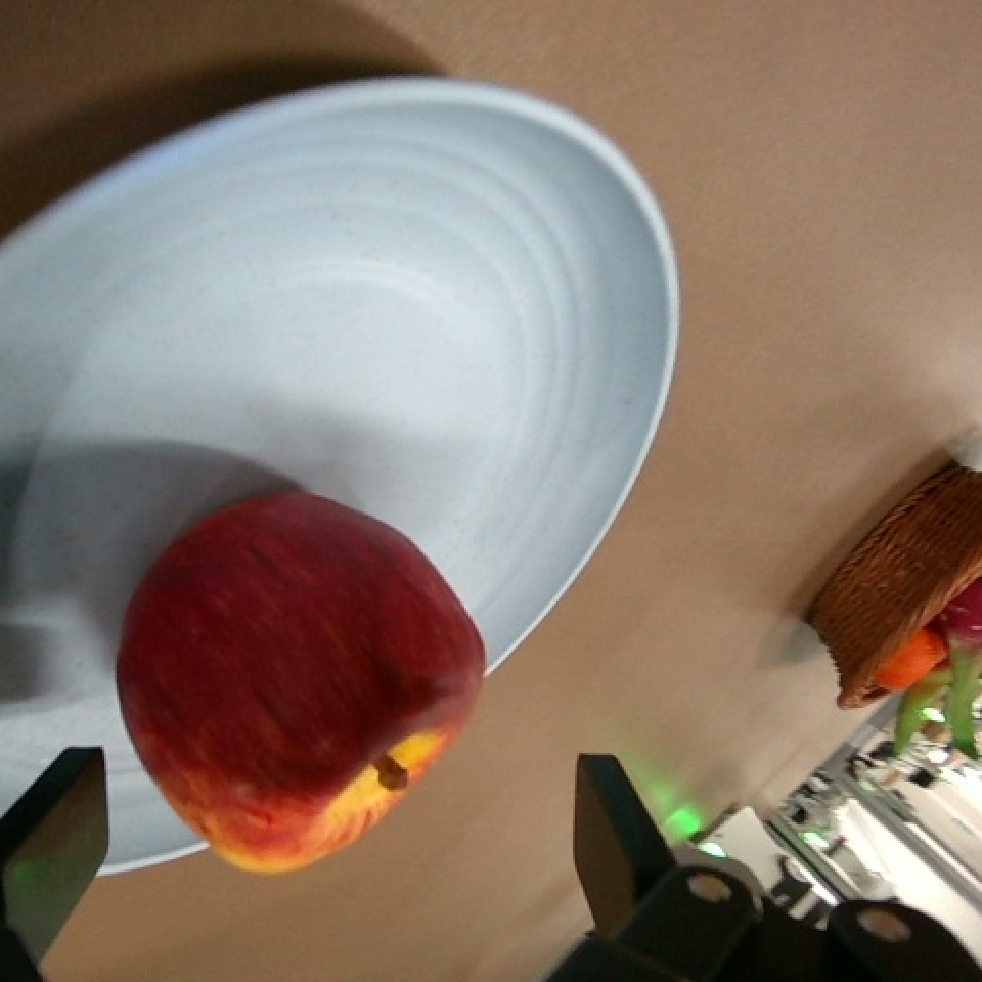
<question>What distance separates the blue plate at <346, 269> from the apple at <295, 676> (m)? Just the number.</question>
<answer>0.077</answer>
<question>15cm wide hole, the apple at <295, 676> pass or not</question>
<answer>Yes.</answer>
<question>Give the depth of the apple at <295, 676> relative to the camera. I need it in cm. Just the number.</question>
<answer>13.6</answer>
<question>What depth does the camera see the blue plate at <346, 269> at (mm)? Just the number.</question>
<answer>152</answer>
